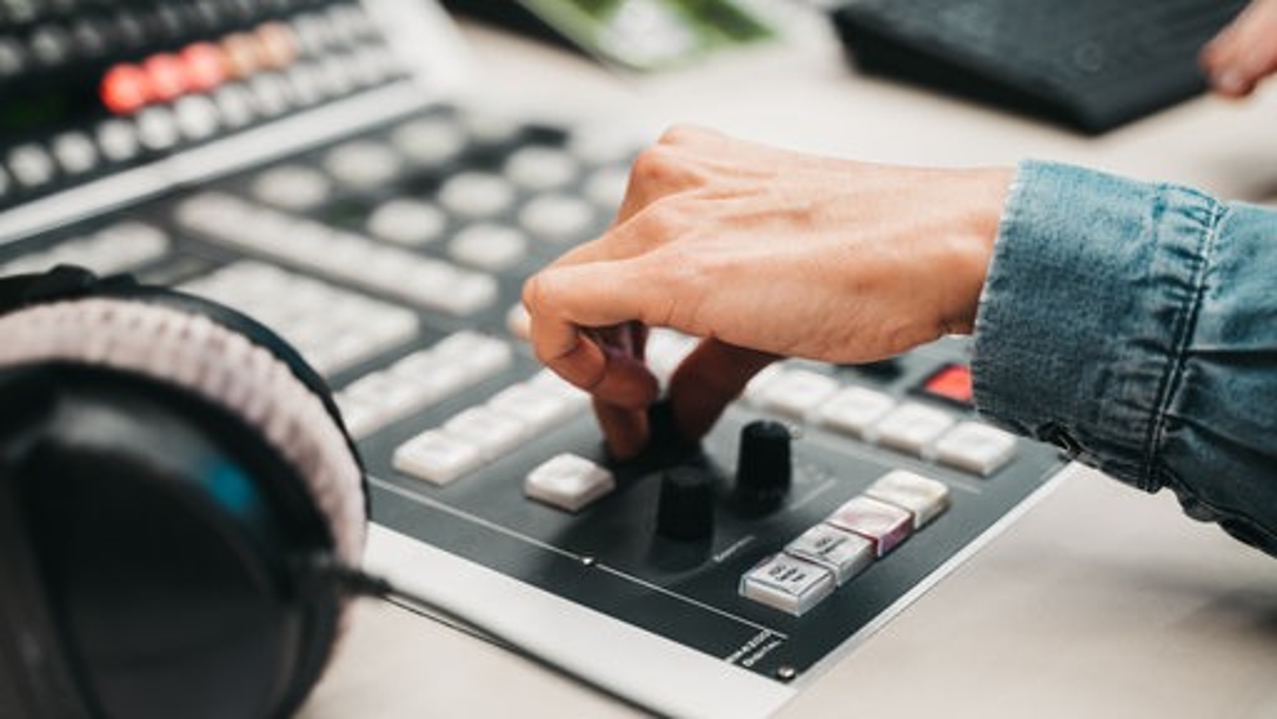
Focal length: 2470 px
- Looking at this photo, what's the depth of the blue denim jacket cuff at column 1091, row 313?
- Approx. 720 mm.
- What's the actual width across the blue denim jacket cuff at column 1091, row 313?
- Approx. 83 mm.
